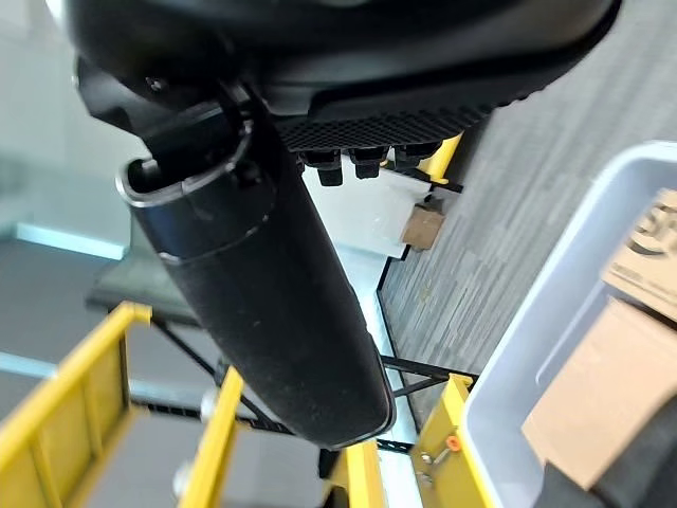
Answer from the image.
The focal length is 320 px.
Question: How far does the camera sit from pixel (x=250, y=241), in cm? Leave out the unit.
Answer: 5.4

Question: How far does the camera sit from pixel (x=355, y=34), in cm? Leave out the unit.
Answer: 4.3

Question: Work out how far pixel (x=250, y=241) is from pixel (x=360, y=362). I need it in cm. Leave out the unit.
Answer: 3.8

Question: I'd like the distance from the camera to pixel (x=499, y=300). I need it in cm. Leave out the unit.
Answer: 126.5

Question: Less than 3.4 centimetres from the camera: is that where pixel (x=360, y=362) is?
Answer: no

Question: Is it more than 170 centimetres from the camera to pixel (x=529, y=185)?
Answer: no

